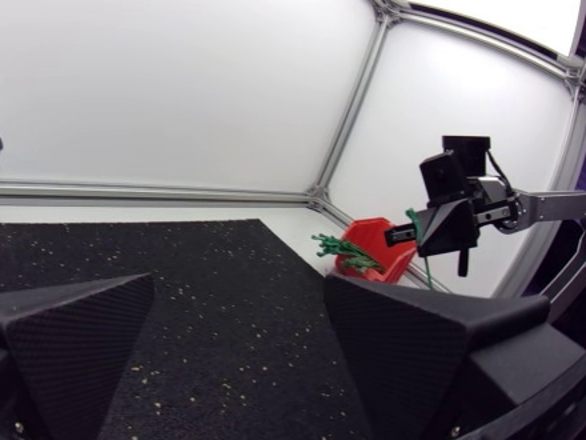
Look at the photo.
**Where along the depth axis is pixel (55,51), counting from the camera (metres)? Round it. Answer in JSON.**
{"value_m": 0.34}

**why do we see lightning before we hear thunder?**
light travels much faster than sound, so the flash reaches us first.

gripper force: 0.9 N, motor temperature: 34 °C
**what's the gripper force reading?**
0.9 N

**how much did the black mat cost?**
i can't tell the price of the mat from a photo.

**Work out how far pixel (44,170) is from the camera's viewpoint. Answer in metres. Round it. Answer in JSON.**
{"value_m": 0.44}

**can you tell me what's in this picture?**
it's a view from a robot's gripper over a speckled black mat, with another robot arm near a red container holding green stringy things, inside a white-walled metal frame.

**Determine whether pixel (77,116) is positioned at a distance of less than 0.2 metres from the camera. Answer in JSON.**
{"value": false}

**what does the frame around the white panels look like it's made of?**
metal, probably aluminum

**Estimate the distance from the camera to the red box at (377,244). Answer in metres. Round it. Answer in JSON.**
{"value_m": 0.83}

